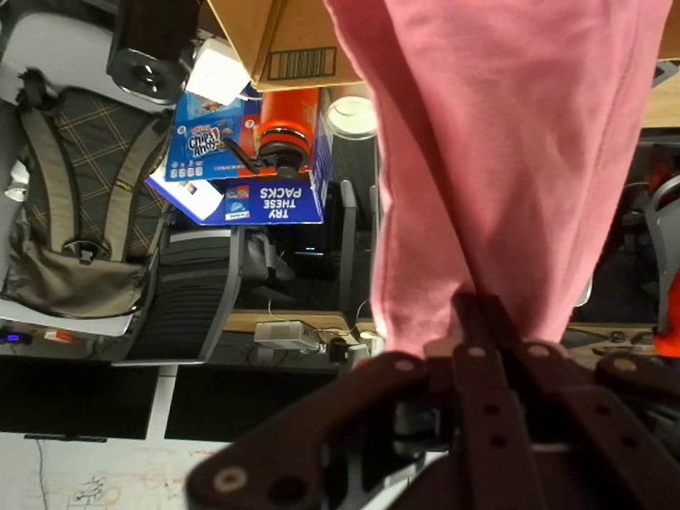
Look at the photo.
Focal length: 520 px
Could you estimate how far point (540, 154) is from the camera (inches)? around 6.1in
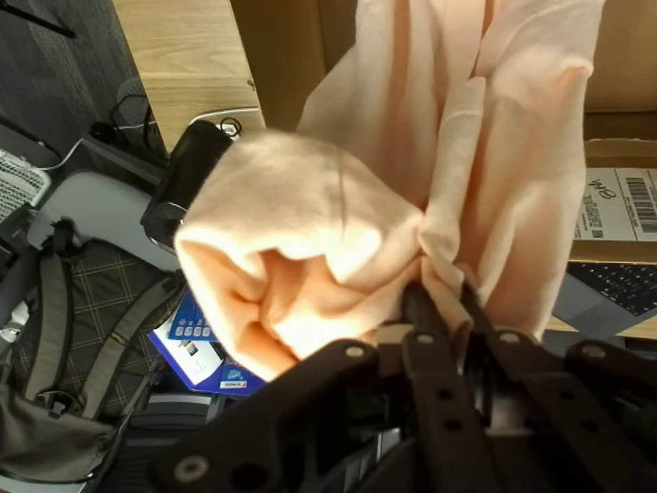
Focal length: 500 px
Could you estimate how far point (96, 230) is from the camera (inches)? around 50.2in
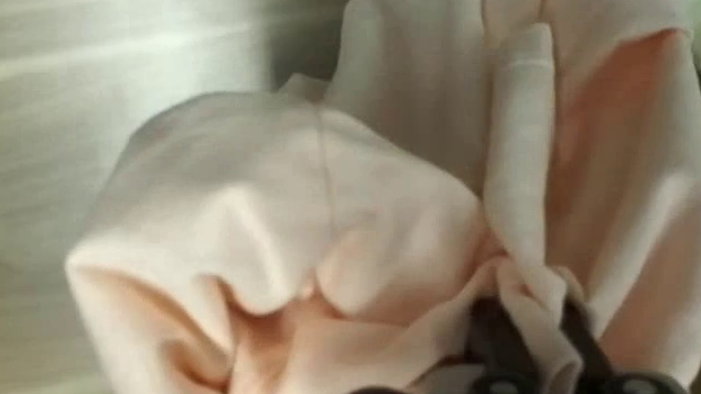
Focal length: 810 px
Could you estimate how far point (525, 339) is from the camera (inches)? around 5.8in
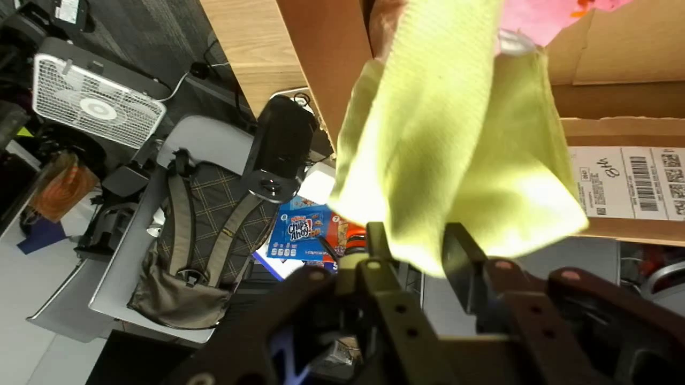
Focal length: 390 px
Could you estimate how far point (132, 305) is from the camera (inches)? around 52.7in
